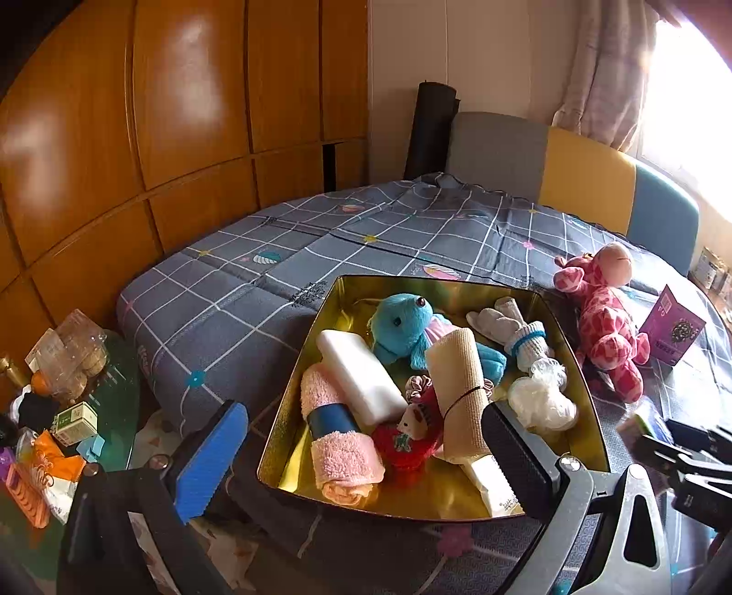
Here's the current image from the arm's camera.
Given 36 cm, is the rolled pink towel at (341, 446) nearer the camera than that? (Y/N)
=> Y.
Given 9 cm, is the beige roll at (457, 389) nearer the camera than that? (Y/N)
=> N.
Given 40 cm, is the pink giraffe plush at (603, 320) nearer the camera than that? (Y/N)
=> Y.
